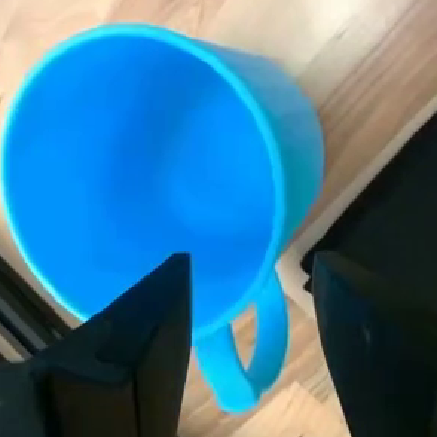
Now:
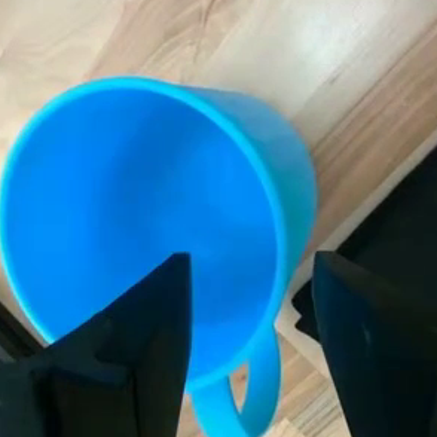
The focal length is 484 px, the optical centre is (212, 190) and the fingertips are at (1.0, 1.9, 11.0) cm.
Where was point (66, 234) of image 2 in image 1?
[69, 191]
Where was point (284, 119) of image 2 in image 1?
[290, 78]
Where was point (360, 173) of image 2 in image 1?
[369, 130]
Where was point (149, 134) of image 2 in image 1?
[153, 94]
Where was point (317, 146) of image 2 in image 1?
[325, 104]
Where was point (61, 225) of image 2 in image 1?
[65, 182]
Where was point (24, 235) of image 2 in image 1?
[27, 191]
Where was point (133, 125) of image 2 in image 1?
[135, 83]
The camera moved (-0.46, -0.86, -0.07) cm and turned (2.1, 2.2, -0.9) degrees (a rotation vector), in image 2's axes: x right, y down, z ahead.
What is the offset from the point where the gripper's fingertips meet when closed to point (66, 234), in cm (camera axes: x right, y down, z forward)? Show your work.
Same point in image 1: (69, 191)
Lens distortion: small
With the camera's turn undone = (69, 191) rotated by (-2.1, -2.2, 0.9) degrees = (48, 206)
Shift in y = 206 − 234 = -28 px
Pixels from centre = 206 − 190 = 16 px
Depth = (focal length × move down − pixels from centre × move ahead) / shift = (484 × (-0.86) − 16 × (-0.07)) / (-28) = (-416.24 − (-1.12)) / (-28) = -415.12 / (-28) = 14.8 cm
Right of the camera = (x − centre x) × depth / focal length = (66 − 212) × 14.8 / 484 = -4.5 cm
Down from the camera = (y − centre y) × depth / focal length = (234 − 190) × 14.8 / 484 = 1.3 cm
From the fingertips = (right, down, depth) − fingertips = (-4.5, 1.3, 14.8) − (1.0, 1.9, 11.0) = (-5.5, -0.6, 3.8) cm
Between the fingers? no
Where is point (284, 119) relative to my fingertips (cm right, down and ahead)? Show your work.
Same point in image 1: (290, 78)
Lens distortion: small
With the camera's turn undone = (290, 78) rotated by (-2.1, -2.2, 0.9) degrees = (272, 98)
Shift in y = 98 − 119 = -21 px
Pixels from centre = 98 − 190 = -92 px
Depth = (focal length × move down − pixels from centre × move ahead) / shift = (484 × (-0.86) − (-92) × (-0.07)) / (-21) = (-416.24 − 6.44) / (-21) = -422.68 / (-21) = 20.1 cm
Right of the camera = (x − centre x) × depth / focal length = (284 − 212) × 20.1 / 484 = 3.0 cm
Down from the camera = (y − centre y) × depth / focal length = (119 − 190) × 20.1 / 484 = -2.9 cm
From the fingertips = (right, down, depth) − fingertips = (3.0, -2.9, 20.1) − (1.0, 1.9, 11.0) = (2.0, -4.8, 9.1) cm
Between the fingers? no
